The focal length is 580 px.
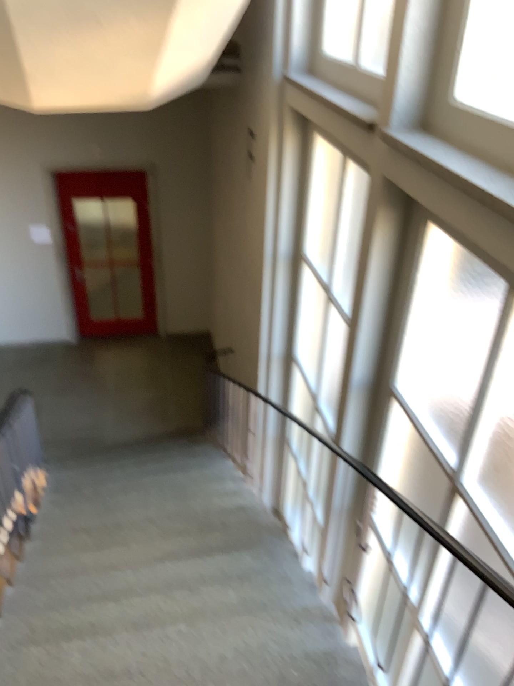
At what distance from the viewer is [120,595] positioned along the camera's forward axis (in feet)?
9.74

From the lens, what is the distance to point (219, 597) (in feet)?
9.40

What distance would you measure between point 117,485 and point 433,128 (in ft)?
12.0

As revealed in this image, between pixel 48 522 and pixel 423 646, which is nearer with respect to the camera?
pixel 423 646

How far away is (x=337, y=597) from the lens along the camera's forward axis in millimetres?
2727

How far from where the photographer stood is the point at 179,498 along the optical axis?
429 centimetres

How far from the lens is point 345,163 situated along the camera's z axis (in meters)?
3.23

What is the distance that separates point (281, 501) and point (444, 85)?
263 cm

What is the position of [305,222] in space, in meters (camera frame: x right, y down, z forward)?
(0.35, -0.80, 4.05)

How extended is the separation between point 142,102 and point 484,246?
302 cm

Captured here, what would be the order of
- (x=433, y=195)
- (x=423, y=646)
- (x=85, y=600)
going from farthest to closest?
(x=85, y=600)
(x=423, y=646)
(x=433, y=195)

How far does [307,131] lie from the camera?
377cm

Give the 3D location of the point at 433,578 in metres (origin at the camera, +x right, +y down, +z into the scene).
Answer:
(0.79, 1.07, 2.55)

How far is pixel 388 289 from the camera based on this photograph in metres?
2.62

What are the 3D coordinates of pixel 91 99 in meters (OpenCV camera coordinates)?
(-1.10, -1.57, 3.83)

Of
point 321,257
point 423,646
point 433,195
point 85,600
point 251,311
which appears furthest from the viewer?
point 251,311

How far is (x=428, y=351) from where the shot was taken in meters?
2.66

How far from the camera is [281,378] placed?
4941mm

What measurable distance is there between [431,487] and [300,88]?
240 cm

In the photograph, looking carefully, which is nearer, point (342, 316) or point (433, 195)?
point (433, 195)

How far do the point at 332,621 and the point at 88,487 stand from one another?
8.72ft

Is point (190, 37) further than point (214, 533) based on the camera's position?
No

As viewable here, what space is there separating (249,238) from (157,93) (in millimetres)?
1411
